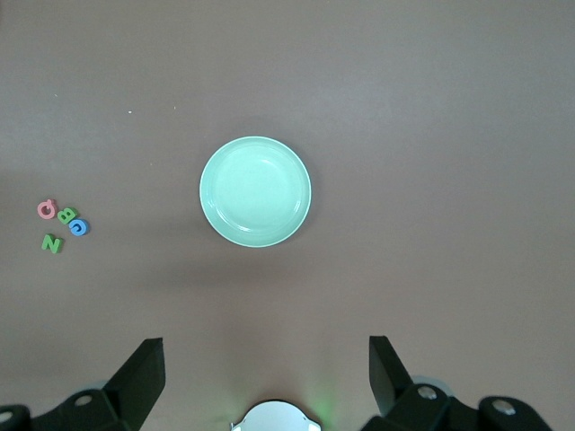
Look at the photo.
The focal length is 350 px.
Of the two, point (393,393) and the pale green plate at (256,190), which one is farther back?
pale green plate at (256,190)
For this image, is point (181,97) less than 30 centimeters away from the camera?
no
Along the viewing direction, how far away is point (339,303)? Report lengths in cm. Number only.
67.7
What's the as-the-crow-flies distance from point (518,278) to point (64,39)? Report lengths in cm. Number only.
93.6
